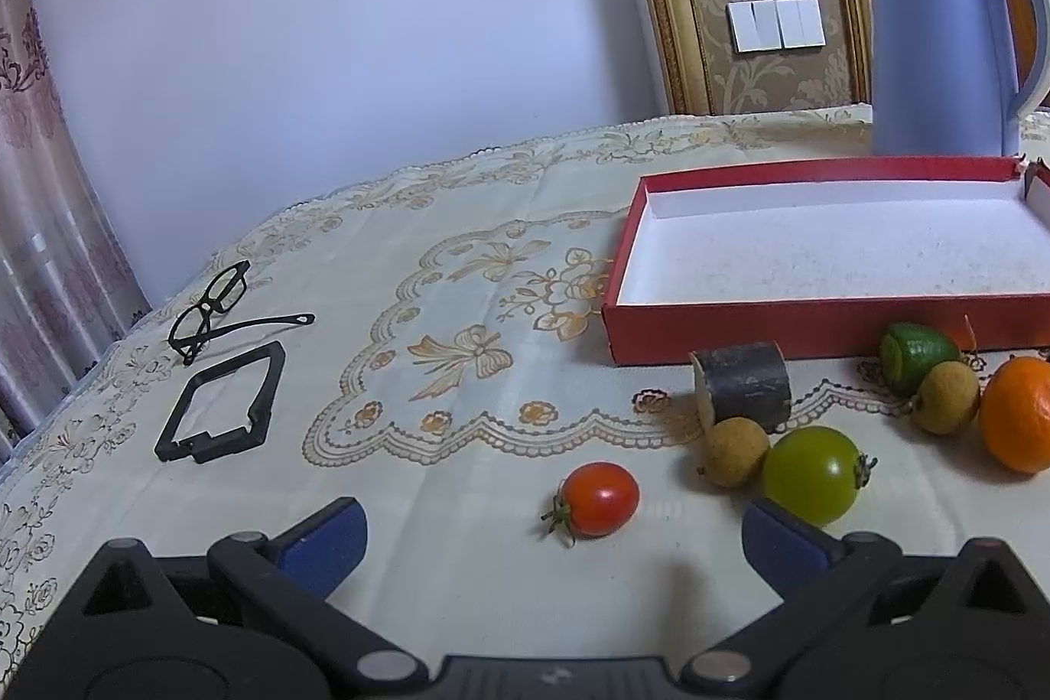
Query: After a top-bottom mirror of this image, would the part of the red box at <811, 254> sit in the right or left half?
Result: right
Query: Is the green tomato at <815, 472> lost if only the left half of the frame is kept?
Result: yes
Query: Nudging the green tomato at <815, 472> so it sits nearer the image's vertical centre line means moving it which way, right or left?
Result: left
